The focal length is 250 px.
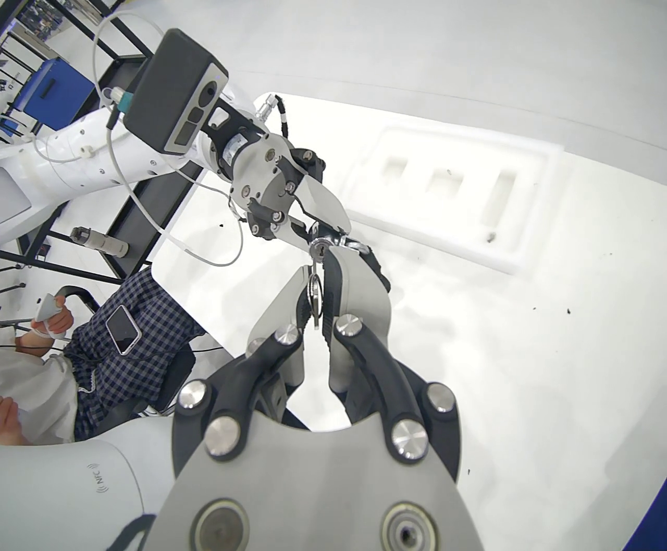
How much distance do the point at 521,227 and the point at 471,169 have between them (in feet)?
0.401

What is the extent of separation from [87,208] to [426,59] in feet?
9.059

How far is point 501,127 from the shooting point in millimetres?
1010

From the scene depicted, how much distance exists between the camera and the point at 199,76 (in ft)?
0.465

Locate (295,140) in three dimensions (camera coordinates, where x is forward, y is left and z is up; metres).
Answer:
(0.578, 0.075, 0.294)

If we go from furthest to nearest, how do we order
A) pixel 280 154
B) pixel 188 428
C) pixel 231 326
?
1. pixel 231 326
2. pixel 280 154
3. pixel 188 428

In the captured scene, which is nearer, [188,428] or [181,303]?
[188,428]

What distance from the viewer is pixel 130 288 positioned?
0.700 m

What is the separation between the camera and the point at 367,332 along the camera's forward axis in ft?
0.271

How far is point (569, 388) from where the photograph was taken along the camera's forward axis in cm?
30.3

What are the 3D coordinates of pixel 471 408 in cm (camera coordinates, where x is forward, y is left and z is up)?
(33.9, -20.4, -20.1)

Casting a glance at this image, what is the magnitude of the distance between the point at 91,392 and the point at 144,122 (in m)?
0.795

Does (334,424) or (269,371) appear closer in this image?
(269,371)

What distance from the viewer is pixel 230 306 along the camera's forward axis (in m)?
0.526

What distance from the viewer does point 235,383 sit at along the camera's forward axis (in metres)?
0.070

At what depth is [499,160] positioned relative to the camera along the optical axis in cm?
38.4

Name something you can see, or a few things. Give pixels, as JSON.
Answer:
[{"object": "key ring", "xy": [315, 295]}]

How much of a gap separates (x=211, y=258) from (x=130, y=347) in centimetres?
33.6
